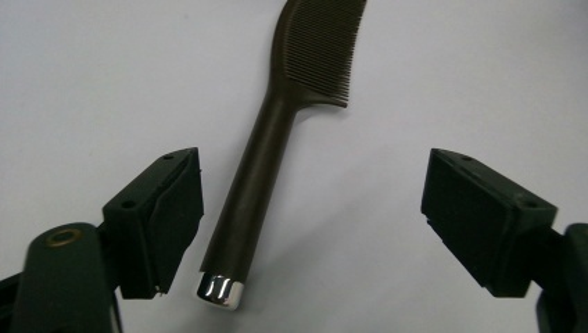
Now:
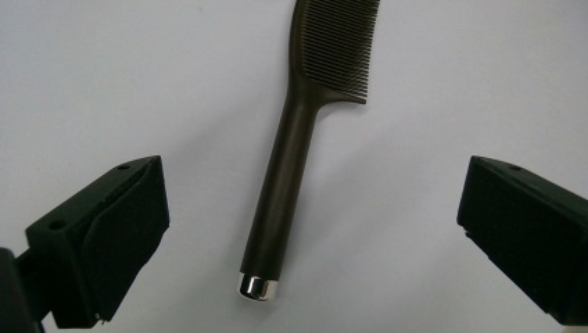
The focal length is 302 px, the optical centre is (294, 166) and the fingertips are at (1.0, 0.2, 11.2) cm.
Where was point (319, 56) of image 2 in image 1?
[302, 58]
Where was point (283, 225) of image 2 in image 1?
[254, 220]
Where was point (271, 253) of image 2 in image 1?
[238, 249]
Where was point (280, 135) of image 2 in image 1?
[256, 129]
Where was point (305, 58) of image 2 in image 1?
[288, 60]
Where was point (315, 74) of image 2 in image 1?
[296, 76]
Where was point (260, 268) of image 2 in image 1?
[224, 267]
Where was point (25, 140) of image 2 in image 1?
out of view
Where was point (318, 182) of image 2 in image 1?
[295, 184]
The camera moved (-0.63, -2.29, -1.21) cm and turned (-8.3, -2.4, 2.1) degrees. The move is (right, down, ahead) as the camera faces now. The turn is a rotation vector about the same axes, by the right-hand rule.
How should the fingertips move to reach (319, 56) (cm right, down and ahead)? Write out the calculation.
In image 1: (302, 58)
Lens distortion: small
Without the rotation = (302, 58) rotated by (8.3, 2.4, -2.1) degrees = (311, 5)
Shift in y = 5 − 56 = -51 px
Pixels from centre = 5 − 166 = -161 px
Depth = (focal length × move down − pixels from centre × move ahead) / shift = (302 × (-2.29) − (-161) × (-1.21)) / (-51) = (-691.58 − 194.81) / (-51) = -886.39 / (-51) = 17.4 cm
Right of the camera = (x − centre x) × depth / focal length = (319 − 294) × 17.4 / 302 = 1.4 cm
Down from the camera = (y − centre y) × depth / focal length = (56 − 166) × 17.4 / 302 = -6.3 cm
Offset = (right, down, depth) − fingertips = (1.4, -6.3, 17.4) − (1.0, 0.2, 11.2) = (0.4, -6.5, 6.2) cm
Would the fingertips close on that exact spot? no
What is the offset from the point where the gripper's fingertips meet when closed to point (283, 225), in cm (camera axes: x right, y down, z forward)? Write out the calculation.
In image 1: (254, 220)
Lens distortion: small
Without the rotation = (254, 220) rotated by (8.3, 2.4, -2.1) degrees = (269, 177)
Shift in y = 177 − 225 = -48 px
Pixels from centre = 177 − 166 = 11 px
Depth = (focal length × move down − pixels from centre × move ahead) / shift = (302 × (-2.29) − 11 × (-1.21)) / (-48) = (-691.58 − (-13.31)) / (-48) = -678.27 / (-48) = 14.1 cm
Right of the camera = (x − centre x) × depth / focal length = (283 − 294) × 14.1 / 302 = -0.5 cm
Down from the camera = (y − centre y) × depth / focal length = (225 − 166) × 14.1 / 302 = 2.8 cm
Offset = (right, down, depth) − fingertips = (-0.5, 2.8, 14.1) − (1.0, 0.2, 11.2) = (-1.5, 2.6, 2.9) cm
Would the fingertips close on that exact spot? no
